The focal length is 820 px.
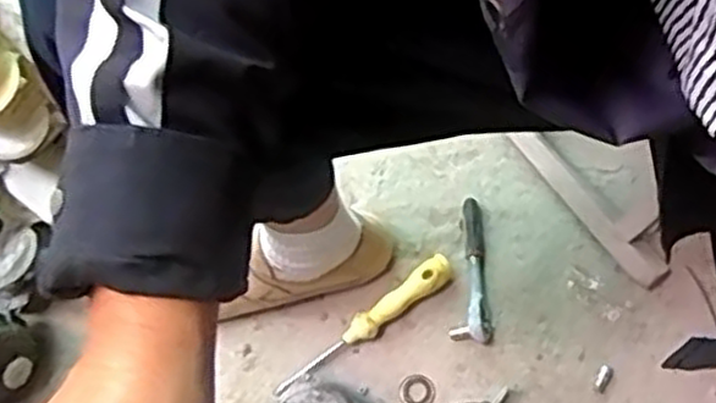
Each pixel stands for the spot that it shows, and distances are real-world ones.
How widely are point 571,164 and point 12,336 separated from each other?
1.841 ft

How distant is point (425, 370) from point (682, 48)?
1.778 ft

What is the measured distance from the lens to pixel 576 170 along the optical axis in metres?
0.828

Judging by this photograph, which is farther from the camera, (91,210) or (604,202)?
(604,202)

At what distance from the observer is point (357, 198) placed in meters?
0.855

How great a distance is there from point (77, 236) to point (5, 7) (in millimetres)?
484

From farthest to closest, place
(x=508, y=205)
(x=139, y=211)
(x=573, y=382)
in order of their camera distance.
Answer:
(x=508, y=205) > (x=573, y=382) > (x=139, y=211)

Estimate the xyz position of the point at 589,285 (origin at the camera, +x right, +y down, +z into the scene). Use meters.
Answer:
(0.225, 0.081, 0.768)

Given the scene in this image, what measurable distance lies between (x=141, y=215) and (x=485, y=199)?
562 mm

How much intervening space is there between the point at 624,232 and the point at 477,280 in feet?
0.493

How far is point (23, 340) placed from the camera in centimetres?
81.4

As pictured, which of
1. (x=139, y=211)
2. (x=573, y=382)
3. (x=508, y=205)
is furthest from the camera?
(x=508, y=205)

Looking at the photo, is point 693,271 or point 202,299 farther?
point 693,271

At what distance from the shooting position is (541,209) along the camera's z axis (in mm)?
824

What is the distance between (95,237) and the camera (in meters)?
0.309

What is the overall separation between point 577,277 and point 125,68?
0.558 metres

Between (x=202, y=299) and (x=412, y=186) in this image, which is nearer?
(x=202, y=299)

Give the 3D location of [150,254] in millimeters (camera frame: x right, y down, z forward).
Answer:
(-73, 20, 306)

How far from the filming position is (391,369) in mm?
790

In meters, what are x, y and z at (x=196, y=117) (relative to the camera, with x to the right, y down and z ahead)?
(-0.061, -0.031, 0.328)

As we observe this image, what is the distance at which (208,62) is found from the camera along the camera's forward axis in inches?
12.95

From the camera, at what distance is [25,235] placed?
81.9cm

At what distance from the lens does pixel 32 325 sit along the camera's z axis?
2.795 ft
